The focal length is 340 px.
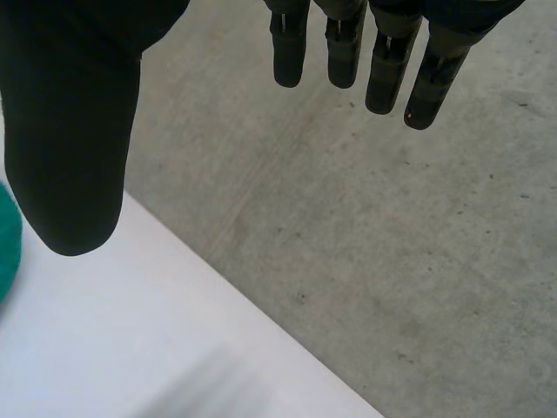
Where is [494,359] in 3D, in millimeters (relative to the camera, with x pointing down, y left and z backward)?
(251, -360, -558)

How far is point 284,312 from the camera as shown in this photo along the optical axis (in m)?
0.674

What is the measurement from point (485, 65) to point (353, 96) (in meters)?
0.216

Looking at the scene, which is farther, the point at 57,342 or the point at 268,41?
the point at 268,41

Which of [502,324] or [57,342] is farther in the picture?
[502,324]

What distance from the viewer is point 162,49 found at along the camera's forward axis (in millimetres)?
768

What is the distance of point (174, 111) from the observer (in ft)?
2.482

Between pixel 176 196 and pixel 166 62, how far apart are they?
302 millimetres

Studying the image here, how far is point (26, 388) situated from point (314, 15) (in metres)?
0.708

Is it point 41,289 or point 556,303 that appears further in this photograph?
point 556,303

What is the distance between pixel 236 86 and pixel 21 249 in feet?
1.557

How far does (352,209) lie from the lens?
632mm

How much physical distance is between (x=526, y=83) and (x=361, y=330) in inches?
19.52

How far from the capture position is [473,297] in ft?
1.861

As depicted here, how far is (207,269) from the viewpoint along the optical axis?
0.691 m

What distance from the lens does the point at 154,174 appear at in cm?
77.3

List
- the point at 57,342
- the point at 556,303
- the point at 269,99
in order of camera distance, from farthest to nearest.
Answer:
the point at 269,99
the point at 556,303
the point at 57,342

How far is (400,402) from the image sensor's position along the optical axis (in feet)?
1.985

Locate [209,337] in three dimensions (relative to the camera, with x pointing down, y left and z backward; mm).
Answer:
(197, 99, -514)

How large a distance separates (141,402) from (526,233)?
60.0cm

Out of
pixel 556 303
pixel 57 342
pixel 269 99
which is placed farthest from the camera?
pixel 269 99

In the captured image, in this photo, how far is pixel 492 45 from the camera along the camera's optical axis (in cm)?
55.9

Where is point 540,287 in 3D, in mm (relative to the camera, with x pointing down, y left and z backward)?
(129, -419, -537)
